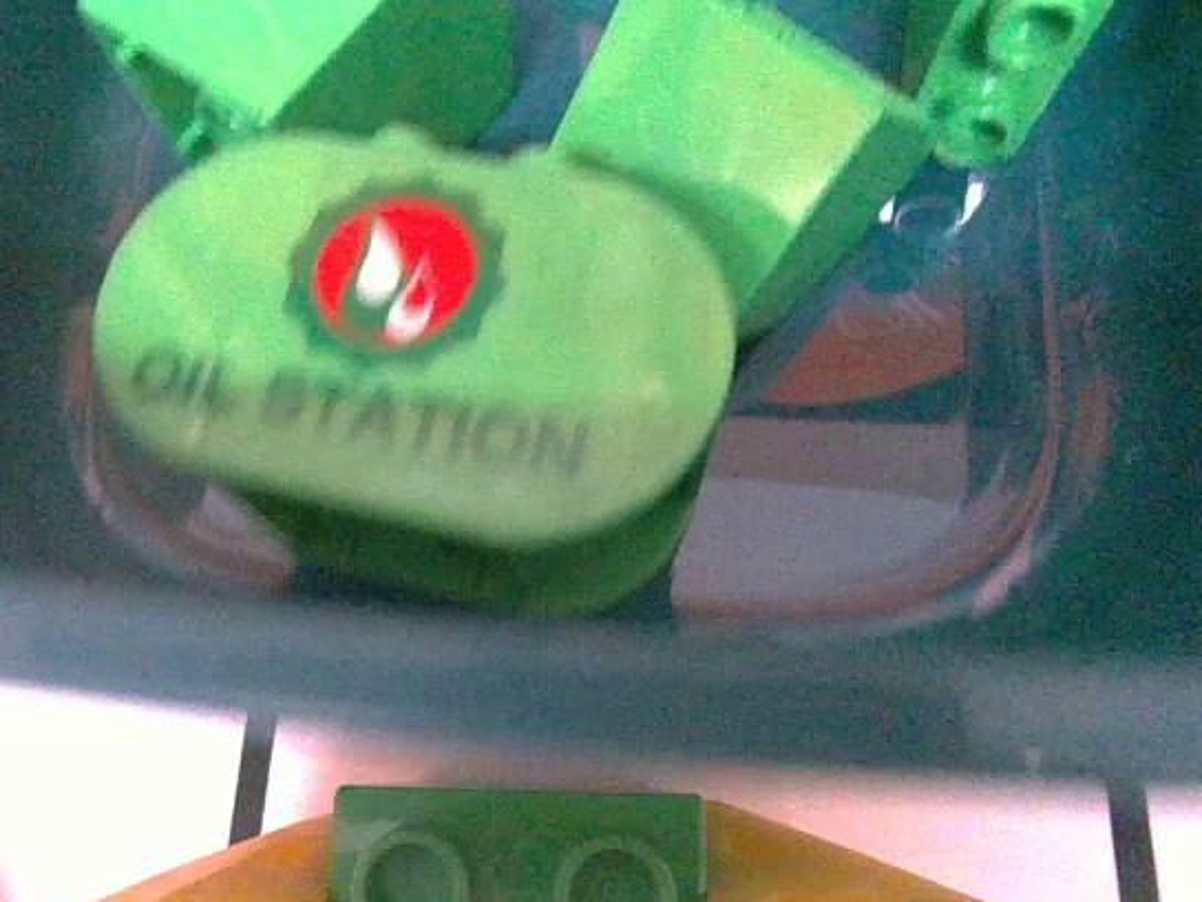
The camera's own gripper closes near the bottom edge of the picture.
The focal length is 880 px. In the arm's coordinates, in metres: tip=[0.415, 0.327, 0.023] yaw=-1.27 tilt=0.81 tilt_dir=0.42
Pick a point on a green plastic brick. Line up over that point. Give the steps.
Green plastic brick: pixel (518, 896)
Where the gripper would land: (513, 862)
Error right in the image ≈ 0.003 m
Error up in the image ≈ -0.002 m
Image right, in the arm's axes = (cos(yaw), sin(yaw)) = (cos(-1.27), sin(-1.27)) = (0.296, -0.955)
Image up, in the arm's axes = (-sin(yaw), cos(yaw)) = (0.955, 0.296)
Move = error right · image right + error up · image up = 0.003 · (0.296, -0.955) + (-0.002) · (0.955, 0.296) = (-0.001, -0.003) m
Goal = tip + move = (0.415, 0.327) + (-0.001, -0.003) = (0.414, 0.324) m
Length of the move = √((-0.001)² + (-0.003)²) = 0.003 m
Already lined up (within 0.02 m)? 0.003 < 0.02, so yes
